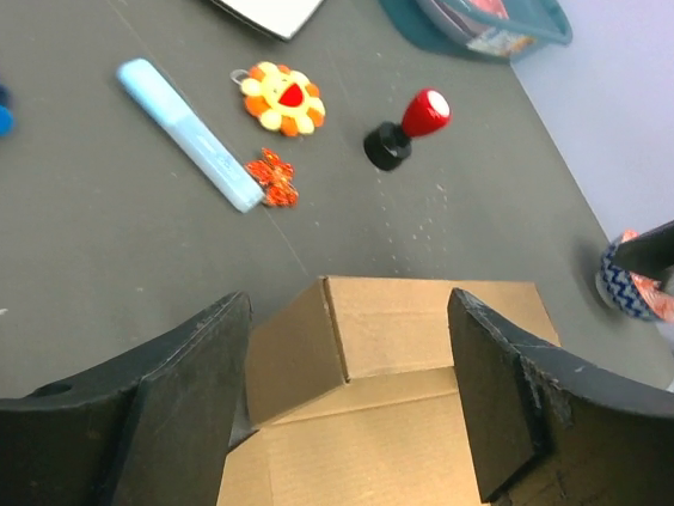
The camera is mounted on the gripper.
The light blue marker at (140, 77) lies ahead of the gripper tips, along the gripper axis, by 185 mm.
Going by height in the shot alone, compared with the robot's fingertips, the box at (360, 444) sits lower.
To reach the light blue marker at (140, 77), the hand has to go left.
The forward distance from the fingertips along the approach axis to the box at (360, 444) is 11 mm.
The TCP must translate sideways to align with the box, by 9 mm to the right.
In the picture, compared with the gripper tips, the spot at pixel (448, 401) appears lower.
